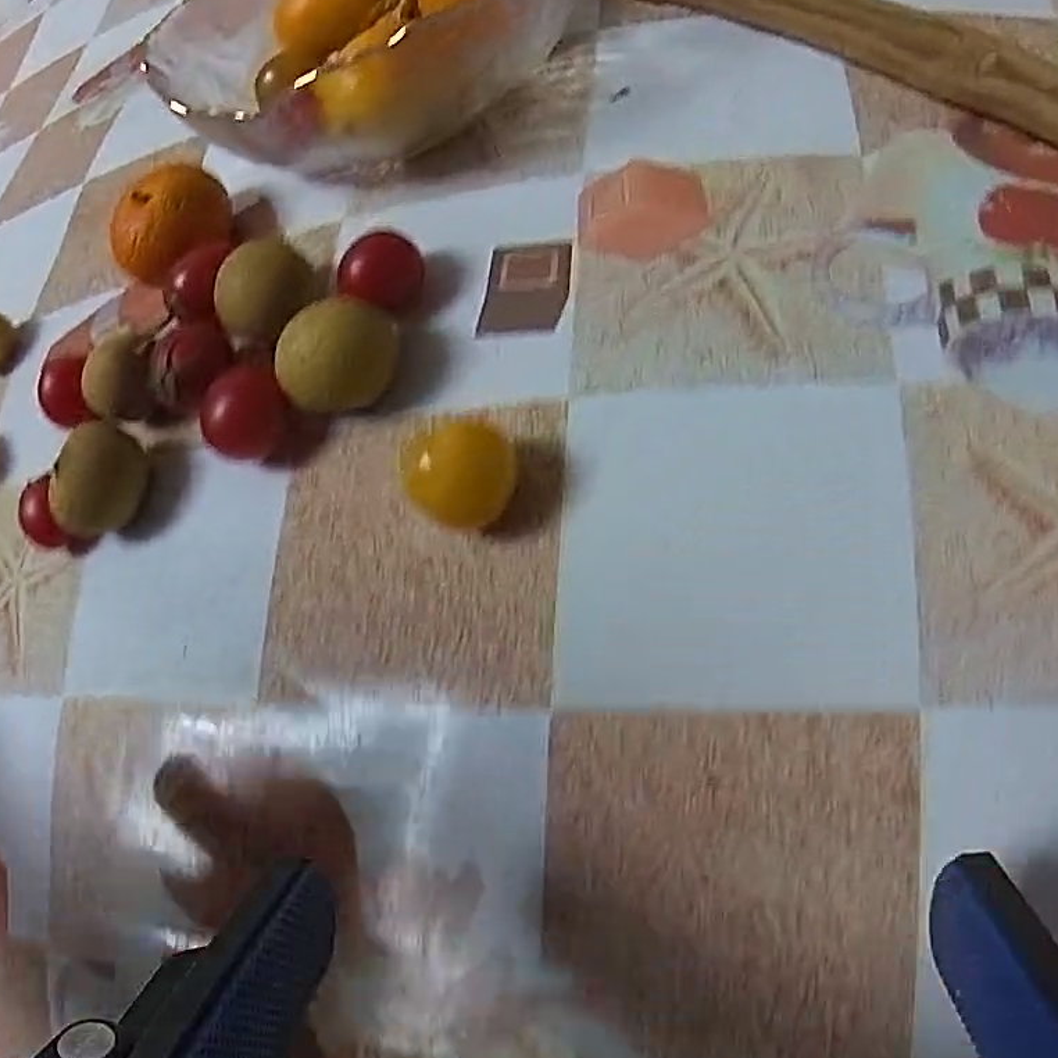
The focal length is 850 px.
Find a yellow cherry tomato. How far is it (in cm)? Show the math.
Location: (460, 469)
Opposite edges: (401, 474), (517, 474)
Size in the image = 517 - 401 = 116 px
True size ≈ 2.2 cm
Distance = focal length * true size / size in the image = 850 * 2.2 / 116 = 16.1 cm
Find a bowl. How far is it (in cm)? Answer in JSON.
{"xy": [407, 95], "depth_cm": 16.2}
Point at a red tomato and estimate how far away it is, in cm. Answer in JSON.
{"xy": [383, 270], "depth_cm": 17.1}
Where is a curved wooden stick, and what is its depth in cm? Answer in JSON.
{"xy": [939, 57], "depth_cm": 16.3}
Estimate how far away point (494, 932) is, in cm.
14.8
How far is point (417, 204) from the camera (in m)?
0.192
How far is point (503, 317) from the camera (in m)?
0.178
